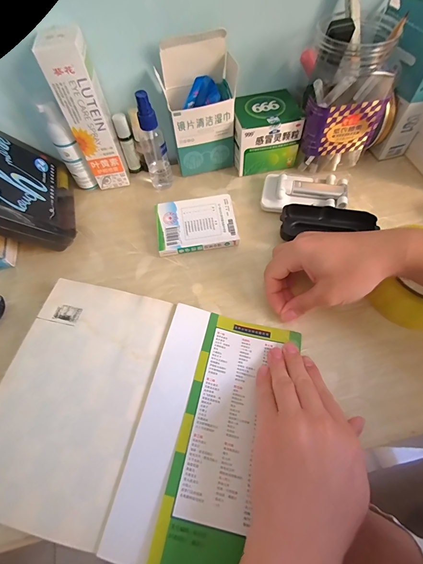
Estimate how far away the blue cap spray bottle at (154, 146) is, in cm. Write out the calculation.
Endpoints: (136, 91), (166, 188)
Real size ≈ 13.4 cm
Size in the image = √((166 - 136)² + (188 - 91)²) = 102 px
Focal length ≈ 290 px
Depth = focal length · real size / size in the image = 290 · 13.4 / 102 = 38.1 cm
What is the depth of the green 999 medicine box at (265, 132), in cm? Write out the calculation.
Endpoints: (269, 91), (269, 172)
Real size ≈ 11.7 cm
Size in the image = 172 - 91 = 81 px
Depth = focal length · real size / size in the image = 290 · 11.7 / 81 = 41.9 cm
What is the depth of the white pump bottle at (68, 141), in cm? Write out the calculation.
Endpoints: (44, 103), (89, 190)
Real size ≈ 13.1 cm
Size in the image = √((89 - 44)² + (190 - 103)²) = 98 px
Depth = focal length · real size / size in the image = 290 · 13.1 / 98 = 38.8 cm
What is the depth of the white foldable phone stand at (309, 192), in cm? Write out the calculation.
Endpoints: (262, 192), (348, 192)
Real size ≈ 11.7 cm
Size in the image = 348 - 262 = 86 px
Depth = focal length · real size / size in the image = 290 · 11.7 / 86 = 39.5 cm
